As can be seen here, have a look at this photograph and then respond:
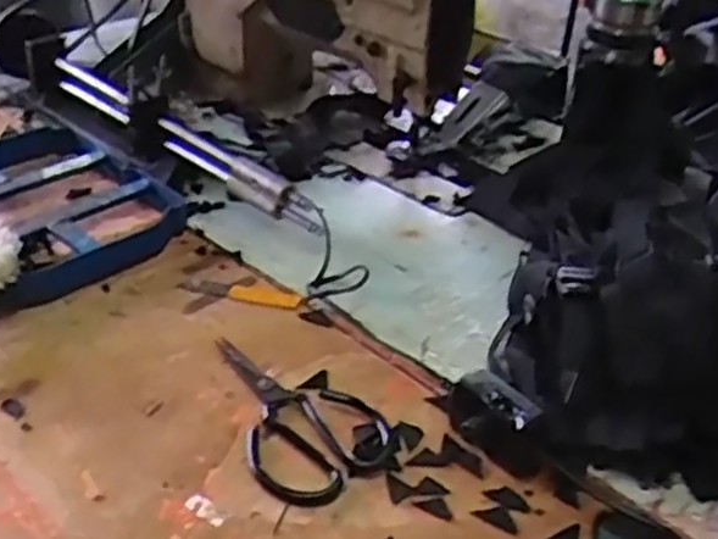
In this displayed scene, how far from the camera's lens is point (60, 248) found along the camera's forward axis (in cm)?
80.5

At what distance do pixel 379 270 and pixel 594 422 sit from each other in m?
0.268

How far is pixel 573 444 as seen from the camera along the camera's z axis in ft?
2.023

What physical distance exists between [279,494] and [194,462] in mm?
68

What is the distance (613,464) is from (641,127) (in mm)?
597

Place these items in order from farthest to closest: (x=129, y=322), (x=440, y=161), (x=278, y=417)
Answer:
(x=440, y=161) > (x=129, y=322) > (x=278, y=417)

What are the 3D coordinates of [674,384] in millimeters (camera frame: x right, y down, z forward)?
(231, 84, 621)

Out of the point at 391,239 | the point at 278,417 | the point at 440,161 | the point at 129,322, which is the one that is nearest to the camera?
the point at 278,417

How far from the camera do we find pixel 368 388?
2.239ft

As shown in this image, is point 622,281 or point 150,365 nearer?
point 622,281

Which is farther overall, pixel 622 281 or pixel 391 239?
pixel 391 239

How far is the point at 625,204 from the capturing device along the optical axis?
0.730m

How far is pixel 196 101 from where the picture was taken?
1.106 metres

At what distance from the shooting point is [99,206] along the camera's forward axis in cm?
83.4

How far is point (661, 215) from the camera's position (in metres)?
0.668

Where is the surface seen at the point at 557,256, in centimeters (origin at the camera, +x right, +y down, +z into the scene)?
(17.3, -1.1, 74.2)

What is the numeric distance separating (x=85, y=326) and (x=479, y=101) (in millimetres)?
552

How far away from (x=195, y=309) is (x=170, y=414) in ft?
0.390

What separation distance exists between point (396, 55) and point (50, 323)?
42.8cm

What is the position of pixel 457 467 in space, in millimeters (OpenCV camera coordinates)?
(72, 145, 625)

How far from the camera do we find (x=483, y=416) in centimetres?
61.4

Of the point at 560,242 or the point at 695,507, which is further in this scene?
the point at 560,242

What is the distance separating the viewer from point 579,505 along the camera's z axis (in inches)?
23.70
